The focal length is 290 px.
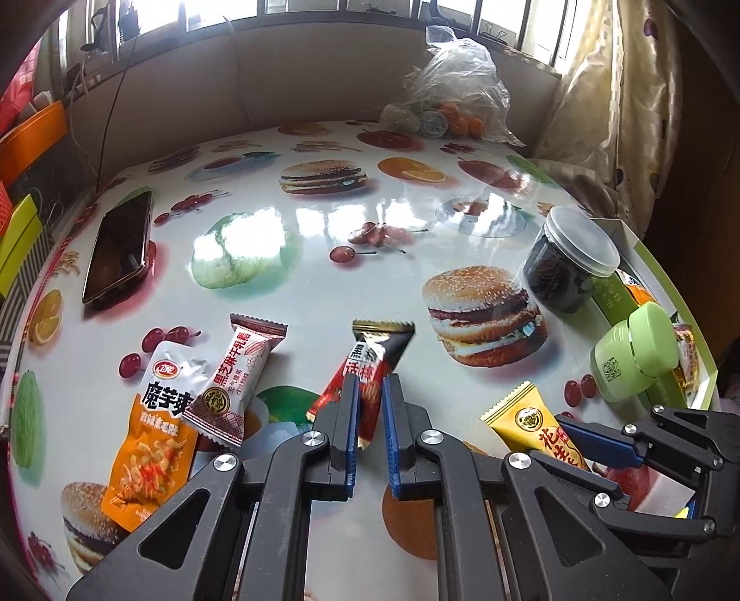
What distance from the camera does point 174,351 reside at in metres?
0.146

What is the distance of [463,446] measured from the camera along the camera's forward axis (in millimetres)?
73

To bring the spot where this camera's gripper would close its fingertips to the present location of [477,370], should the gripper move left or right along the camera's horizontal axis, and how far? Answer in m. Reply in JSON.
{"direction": "right", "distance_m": 0.066}

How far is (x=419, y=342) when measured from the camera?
0.551 ft

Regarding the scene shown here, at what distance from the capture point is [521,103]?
19.17 inches

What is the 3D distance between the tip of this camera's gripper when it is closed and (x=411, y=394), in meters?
0.032

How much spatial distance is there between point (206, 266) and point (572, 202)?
470 mm

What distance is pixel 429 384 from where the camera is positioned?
0.499ft

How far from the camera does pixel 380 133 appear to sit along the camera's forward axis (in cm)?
38.3

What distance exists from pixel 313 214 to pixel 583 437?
9.87 inches

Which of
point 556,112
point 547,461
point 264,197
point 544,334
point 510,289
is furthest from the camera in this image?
point 556,112

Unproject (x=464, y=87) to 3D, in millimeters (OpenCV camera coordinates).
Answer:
(148, -344, 319)

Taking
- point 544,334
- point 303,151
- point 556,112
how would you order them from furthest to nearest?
point 556,112
point 303,151
point 544,334

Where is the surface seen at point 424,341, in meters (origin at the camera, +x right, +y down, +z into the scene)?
(0.034, 0.019, 0.169)

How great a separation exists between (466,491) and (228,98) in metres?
0.559

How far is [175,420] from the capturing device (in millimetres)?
119

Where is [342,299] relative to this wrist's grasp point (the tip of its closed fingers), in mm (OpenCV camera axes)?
(-16, -42, 52)

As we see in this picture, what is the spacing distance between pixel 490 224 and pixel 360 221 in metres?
0.128

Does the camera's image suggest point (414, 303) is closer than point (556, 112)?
Yes

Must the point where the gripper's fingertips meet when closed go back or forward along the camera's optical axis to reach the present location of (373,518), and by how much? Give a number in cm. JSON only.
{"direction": "back", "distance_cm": 2.3}

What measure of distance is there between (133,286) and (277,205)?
0.149m

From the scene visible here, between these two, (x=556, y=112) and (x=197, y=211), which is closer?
(x=197, y=211)

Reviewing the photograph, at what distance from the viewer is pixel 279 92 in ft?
1.206

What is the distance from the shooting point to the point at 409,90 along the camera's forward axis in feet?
1.134

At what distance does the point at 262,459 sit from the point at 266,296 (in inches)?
4.91

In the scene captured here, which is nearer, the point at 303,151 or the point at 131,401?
the point at 131,401

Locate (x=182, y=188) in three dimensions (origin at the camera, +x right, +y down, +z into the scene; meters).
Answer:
(-0.221, -0.146, 0.265)
